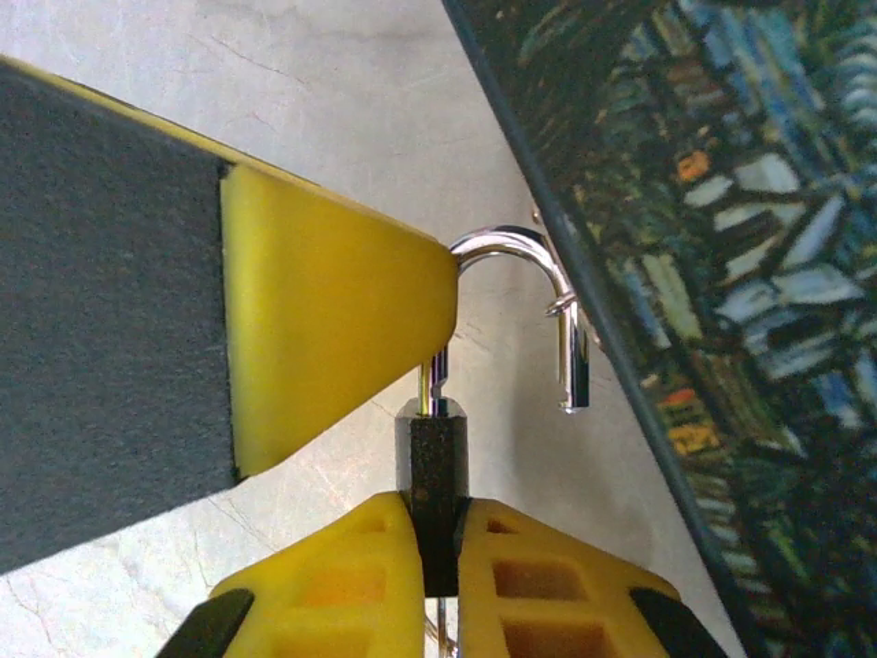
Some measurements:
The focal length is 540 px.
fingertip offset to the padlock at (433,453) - 1 mm left; 18 mm up; 0 mm back
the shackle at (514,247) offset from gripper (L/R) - 11 mm right
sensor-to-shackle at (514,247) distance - 81 mm
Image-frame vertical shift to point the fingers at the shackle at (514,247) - up
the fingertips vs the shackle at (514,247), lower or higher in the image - lower
